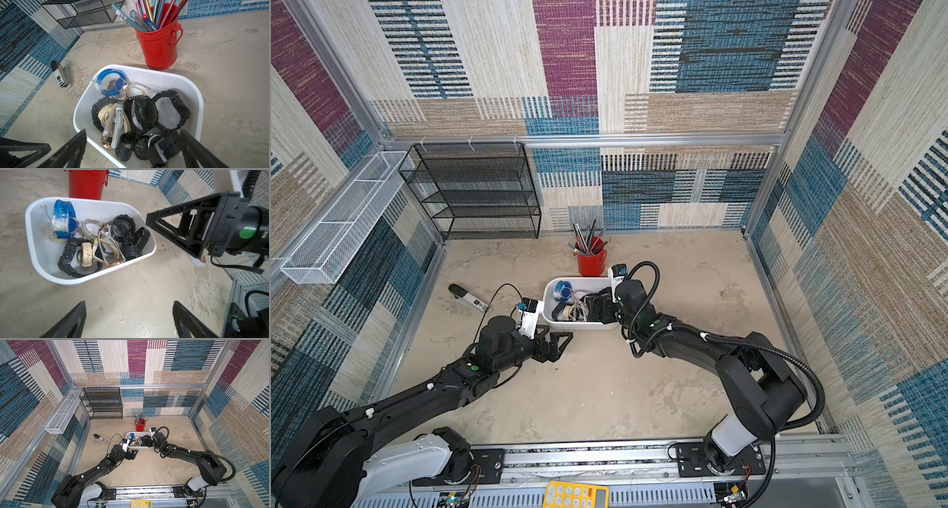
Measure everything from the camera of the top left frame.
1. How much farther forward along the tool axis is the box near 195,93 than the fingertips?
Approximately 70 millimeters.
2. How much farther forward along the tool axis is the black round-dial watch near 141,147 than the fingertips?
Approximately 42 millimeters.
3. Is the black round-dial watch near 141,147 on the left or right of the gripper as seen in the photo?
Right.
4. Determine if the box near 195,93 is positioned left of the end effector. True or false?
False.
